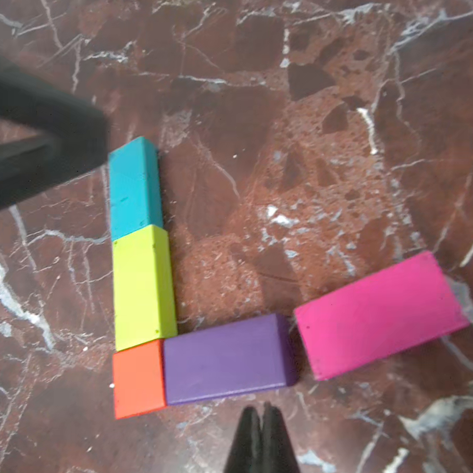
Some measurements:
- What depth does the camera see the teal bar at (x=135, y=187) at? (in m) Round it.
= 0.21
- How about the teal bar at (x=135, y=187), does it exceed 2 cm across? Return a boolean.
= true
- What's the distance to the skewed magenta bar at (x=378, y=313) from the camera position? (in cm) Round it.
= 14
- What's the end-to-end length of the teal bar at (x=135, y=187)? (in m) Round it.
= 0.06
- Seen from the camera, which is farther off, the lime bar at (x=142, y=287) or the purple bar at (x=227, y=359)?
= lime bar
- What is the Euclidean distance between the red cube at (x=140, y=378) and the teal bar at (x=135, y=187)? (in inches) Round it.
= 4
